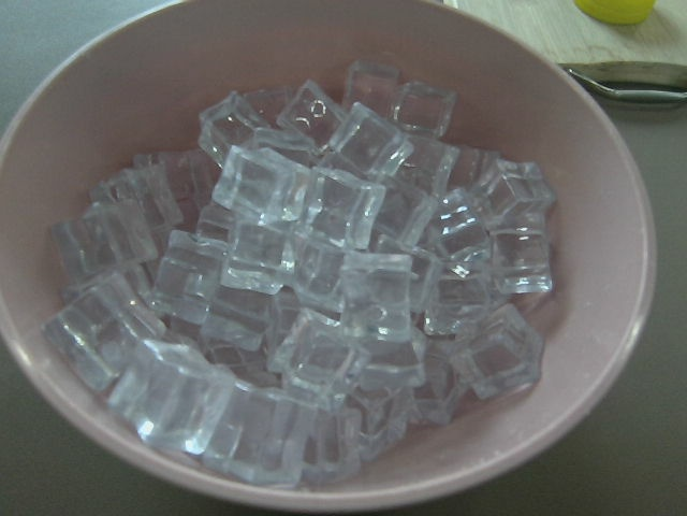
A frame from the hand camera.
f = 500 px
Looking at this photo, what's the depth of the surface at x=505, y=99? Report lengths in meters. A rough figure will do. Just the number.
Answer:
0.21
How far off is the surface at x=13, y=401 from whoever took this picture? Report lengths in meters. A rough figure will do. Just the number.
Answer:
0.21
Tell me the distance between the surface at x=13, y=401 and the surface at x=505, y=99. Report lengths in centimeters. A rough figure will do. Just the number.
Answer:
24
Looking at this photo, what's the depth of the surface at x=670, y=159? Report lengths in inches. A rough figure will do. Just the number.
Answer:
12
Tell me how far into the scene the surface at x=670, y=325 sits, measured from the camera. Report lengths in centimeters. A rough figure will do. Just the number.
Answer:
25
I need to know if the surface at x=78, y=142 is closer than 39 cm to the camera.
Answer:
Yes
